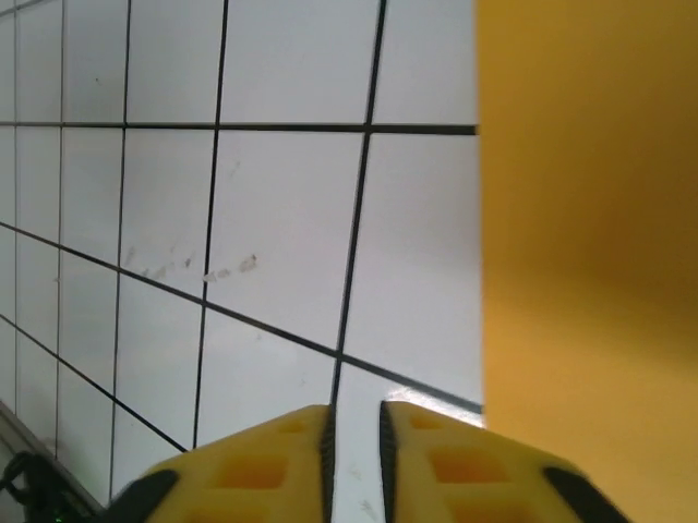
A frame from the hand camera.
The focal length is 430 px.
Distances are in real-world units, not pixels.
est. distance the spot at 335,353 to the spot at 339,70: 13 centimetres
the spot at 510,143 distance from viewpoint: 15 centimetres
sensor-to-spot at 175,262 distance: 27 centimetres
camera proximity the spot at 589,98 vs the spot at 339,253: the spot at 589,98
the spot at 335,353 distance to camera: 20 centimetres
